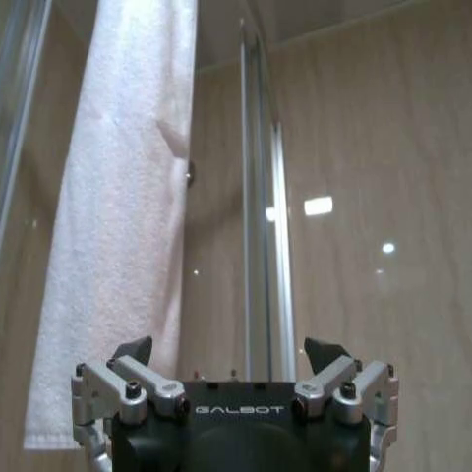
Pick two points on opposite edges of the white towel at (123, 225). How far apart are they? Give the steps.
Physical span ≈ 18.0 cm
Edges: (57, 216), (182, 234)
Span in pixels = √((182 - 57)² + (234 - 216)²) = 126 px
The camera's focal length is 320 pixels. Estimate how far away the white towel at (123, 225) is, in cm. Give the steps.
Depth = focal length · physical span / span in pixels = 320 · 18.0 / 126 = 45.7 cm
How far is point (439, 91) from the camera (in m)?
1.159
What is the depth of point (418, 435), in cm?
88.9
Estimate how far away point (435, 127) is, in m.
1.124
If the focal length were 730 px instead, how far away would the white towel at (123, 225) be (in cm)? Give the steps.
Depth = focal length · physical span / span in pixels = 730 · 18.0 / 126 = 104.3 cm
